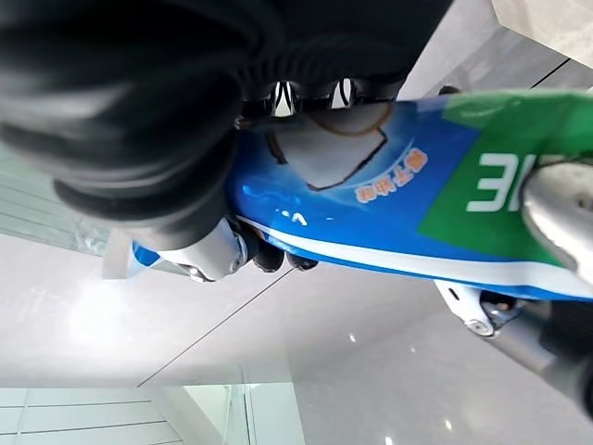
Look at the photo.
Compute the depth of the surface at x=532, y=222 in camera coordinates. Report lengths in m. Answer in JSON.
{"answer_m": 0.084}

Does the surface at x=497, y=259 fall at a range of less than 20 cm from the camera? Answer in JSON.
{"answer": true}

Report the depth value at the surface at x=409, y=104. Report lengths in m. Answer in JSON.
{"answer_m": 0.106}

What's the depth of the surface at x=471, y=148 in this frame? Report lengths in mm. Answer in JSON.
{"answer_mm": 108}

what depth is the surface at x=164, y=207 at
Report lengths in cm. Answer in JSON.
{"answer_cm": 7.2}

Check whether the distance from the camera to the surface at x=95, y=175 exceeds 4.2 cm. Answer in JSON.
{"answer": true}

